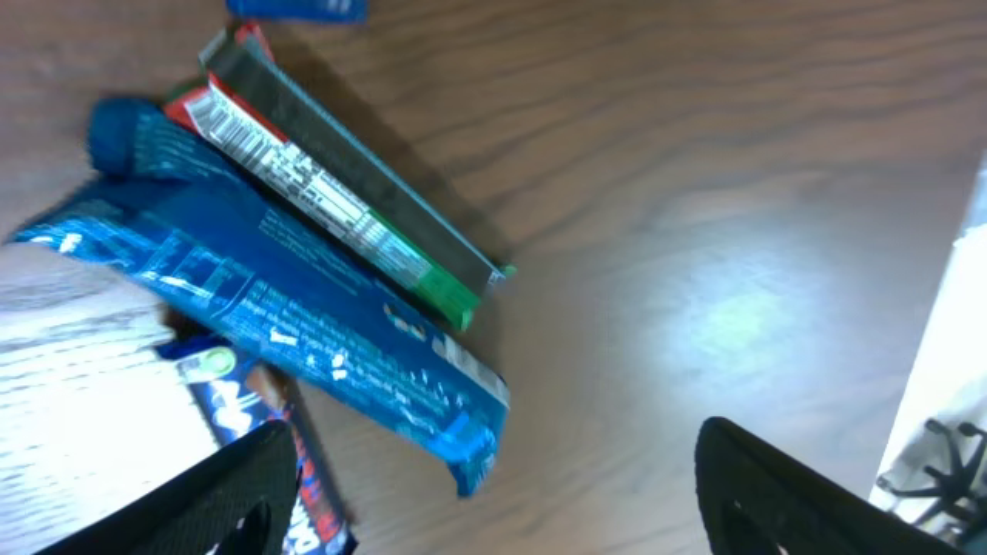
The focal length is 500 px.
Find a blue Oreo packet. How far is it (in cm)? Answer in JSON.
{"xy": [170, 221], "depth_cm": 13.9}
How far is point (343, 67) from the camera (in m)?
0.174
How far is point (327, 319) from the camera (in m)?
0.161
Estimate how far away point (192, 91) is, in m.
0.155
